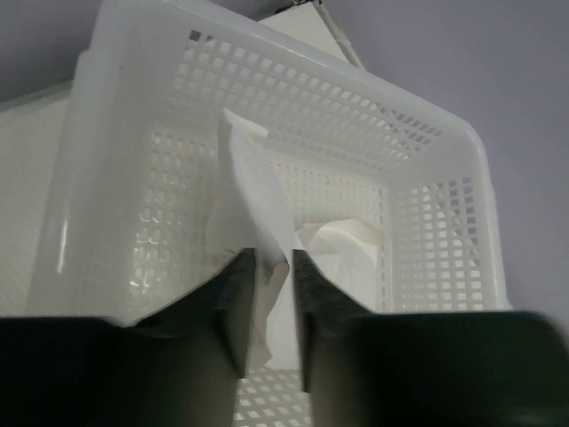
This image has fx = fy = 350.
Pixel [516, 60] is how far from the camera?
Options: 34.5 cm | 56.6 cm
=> 34.5 cm
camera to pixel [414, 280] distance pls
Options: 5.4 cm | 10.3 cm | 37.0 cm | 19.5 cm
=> 10.3 cm
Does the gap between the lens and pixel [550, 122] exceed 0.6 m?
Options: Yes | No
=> No
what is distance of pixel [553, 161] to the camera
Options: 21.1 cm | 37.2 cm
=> 37.2 cm
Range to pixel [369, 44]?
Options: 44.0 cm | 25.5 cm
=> 44.0 cm
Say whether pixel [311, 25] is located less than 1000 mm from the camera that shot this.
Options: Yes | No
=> Yes
